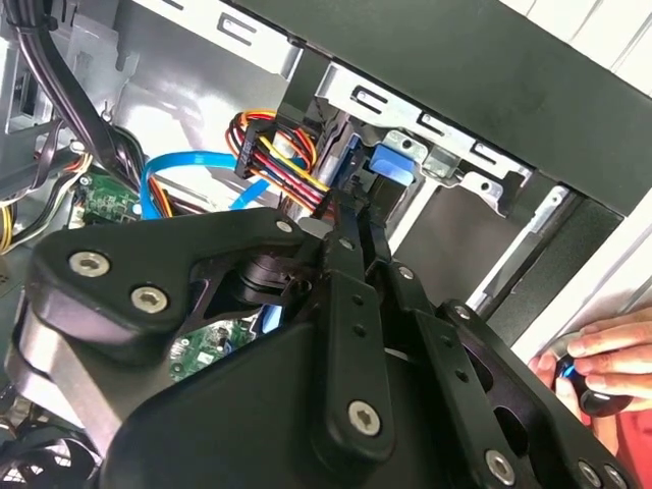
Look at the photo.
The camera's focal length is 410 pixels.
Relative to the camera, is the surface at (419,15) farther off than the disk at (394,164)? Nope
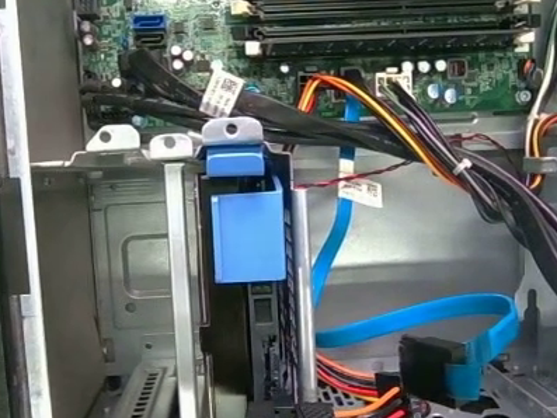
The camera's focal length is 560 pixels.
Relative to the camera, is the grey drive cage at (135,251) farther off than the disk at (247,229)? Yep
